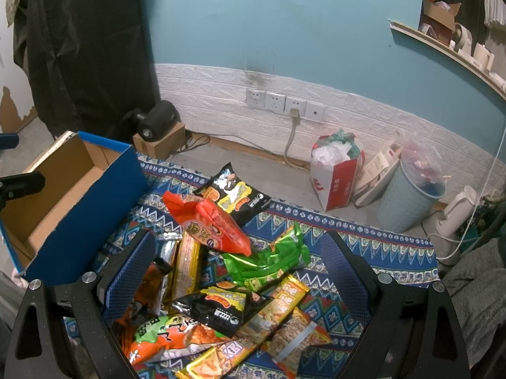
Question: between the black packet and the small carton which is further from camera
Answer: small carton

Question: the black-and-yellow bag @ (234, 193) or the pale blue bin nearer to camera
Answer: black-and-yellow bag

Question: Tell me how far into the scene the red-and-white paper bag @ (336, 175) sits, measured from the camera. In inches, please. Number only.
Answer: 27.2

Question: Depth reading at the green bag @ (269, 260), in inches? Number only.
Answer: 11.2

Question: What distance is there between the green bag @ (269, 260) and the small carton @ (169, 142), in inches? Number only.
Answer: 35.0

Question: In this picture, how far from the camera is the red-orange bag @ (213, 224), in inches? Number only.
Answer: 11.6

